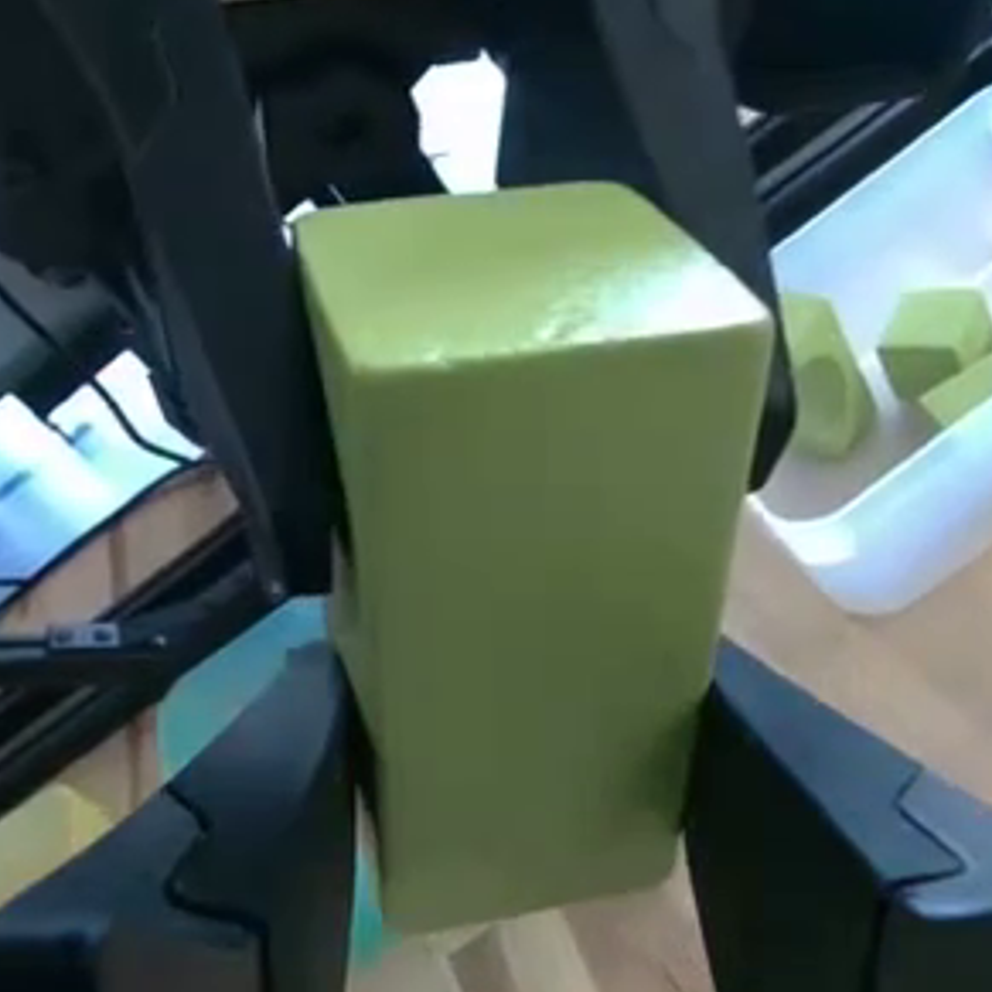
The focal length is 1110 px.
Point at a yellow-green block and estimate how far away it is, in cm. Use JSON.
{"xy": [543, 342], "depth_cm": 7.3}
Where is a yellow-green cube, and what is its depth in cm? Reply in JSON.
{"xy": [826, 366], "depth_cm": 41.3}
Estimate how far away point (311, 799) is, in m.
0.078
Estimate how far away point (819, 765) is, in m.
0.077
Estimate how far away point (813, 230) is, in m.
0.423
